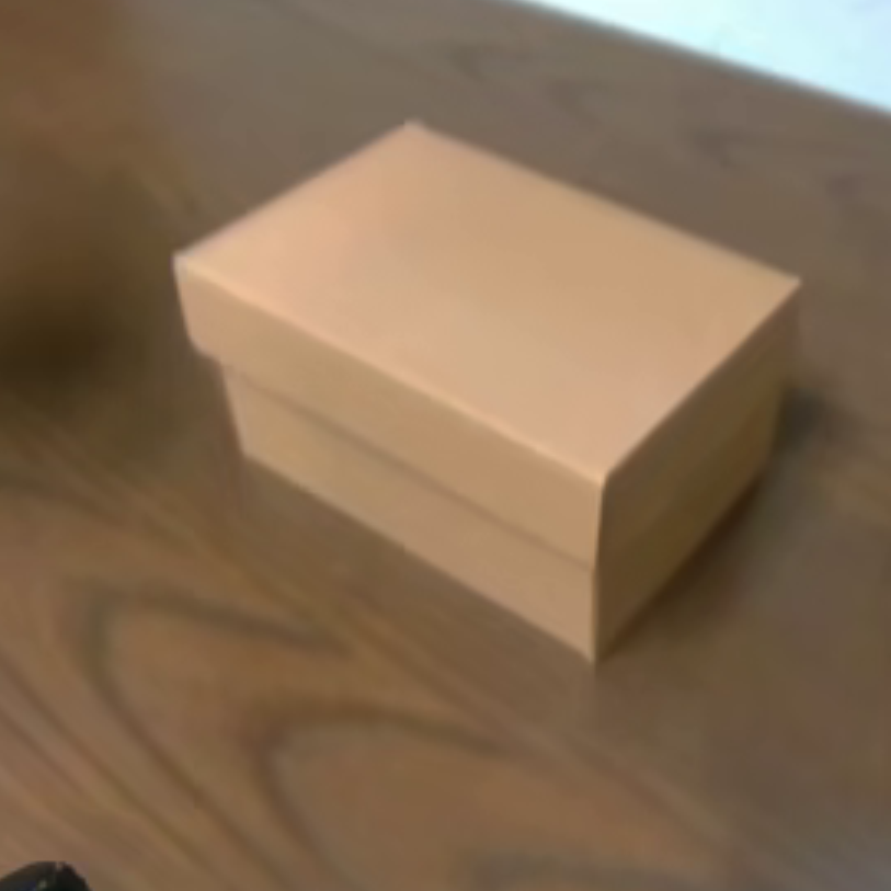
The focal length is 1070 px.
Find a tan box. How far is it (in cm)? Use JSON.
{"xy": [501, 356], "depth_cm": 36.4}
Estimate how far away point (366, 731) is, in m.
0.387
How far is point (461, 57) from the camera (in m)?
0.740
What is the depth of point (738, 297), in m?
0.390
